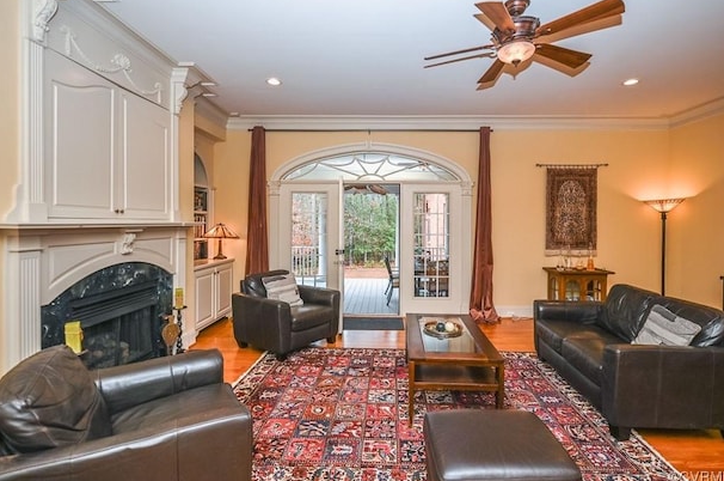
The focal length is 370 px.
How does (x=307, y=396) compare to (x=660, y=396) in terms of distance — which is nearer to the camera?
(x=660, y=396)

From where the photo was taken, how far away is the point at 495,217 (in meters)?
5.59

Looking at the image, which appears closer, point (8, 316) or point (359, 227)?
point (8, 316)

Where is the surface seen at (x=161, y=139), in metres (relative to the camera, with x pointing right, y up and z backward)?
(-1.95, 0.98, -3.59)

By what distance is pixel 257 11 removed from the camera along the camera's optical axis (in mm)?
2730

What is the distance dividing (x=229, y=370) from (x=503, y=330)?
3429mm

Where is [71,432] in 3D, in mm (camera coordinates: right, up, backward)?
(-1153, -760, -1467)

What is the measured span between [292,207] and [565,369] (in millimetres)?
4052

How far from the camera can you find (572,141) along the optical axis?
5487 mm

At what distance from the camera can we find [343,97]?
4.54 m

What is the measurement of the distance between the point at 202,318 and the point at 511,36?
430 centimetres

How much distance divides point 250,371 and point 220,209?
2996 mm

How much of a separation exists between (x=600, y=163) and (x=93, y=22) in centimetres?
618

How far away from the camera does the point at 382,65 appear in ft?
11.9

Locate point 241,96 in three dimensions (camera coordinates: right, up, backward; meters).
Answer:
(-1.48, 1.78, -4.55)

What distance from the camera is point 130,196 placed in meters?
3.18

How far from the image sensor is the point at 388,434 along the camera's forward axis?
8.12 ft

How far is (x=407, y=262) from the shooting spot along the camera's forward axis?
18.6ft

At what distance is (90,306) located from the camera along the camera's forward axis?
9.23 ft

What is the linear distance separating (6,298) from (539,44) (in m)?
3.67

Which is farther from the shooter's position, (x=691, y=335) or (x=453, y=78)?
(x=453, y=78)

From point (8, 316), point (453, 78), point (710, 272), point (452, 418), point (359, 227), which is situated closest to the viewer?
point (452, 418)

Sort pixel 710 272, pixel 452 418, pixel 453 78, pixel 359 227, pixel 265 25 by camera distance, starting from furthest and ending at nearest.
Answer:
pixel 359 227
pixel 710 272
pixel 453 78
pixel 265 25
pixel 452 418
